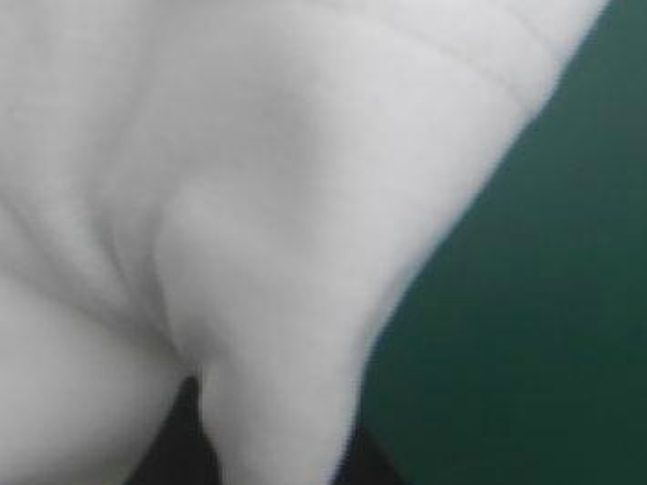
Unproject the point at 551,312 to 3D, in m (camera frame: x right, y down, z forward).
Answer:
(0.047, 0.014, 0.193)

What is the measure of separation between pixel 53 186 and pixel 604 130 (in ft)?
0.362

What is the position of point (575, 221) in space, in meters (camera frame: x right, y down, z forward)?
(0.051, -0.004, 0.188)

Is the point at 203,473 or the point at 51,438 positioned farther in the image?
the point at 51,438

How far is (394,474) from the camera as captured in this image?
0.094 meters

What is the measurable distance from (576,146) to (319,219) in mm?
90

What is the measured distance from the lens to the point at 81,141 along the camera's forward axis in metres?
0.124

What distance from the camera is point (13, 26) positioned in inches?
4.83

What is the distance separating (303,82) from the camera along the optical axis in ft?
0.367

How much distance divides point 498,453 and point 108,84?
12.3 centimetres

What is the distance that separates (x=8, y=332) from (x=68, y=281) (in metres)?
0.014

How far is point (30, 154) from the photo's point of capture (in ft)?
0.408

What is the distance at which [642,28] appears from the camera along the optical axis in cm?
17.7

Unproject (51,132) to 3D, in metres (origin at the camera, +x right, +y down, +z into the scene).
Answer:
(-0.038, -0.015, 0.124)

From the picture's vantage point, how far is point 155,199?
0.393ft

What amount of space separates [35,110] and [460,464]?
0.405 feet

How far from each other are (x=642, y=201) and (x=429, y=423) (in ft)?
0.208

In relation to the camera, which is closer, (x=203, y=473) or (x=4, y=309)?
(x=203, y=473)

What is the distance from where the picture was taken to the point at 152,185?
0.120 metres

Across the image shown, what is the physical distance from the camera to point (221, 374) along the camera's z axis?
0.354 feet
